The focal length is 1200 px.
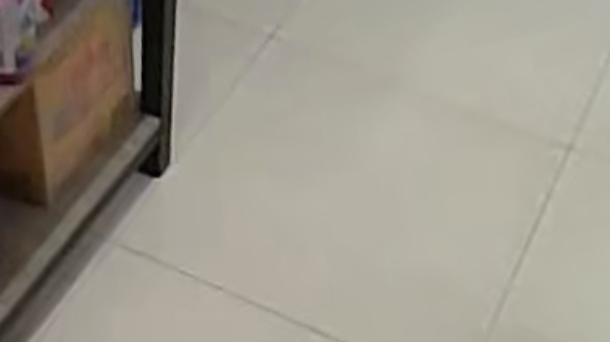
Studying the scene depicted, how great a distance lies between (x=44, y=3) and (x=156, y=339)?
2.092 feet

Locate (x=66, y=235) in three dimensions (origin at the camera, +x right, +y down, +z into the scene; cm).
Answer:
(-34.9, 9.4, 173.0)

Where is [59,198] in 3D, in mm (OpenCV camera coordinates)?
(-360, 40, 1740)

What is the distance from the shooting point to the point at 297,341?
181.6cm

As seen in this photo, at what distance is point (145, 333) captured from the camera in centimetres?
178.7

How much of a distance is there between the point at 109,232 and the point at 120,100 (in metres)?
0.199

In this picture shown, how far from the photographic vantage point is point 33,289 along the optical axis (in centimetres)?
167.5

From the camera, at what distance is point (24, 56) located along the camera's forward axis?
4.440 feet

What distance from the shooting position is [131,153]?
1.799 metres

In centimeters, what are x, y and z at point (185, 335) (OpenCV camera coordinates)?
(-17.9, 24.8, 179.8)

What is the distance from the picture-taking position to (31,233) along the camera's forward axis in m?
1.661

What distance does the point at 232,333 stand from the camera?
1828 mm

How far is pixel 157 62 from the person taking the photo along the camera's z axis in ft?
5.958

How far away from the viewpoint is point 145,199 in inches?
71.53
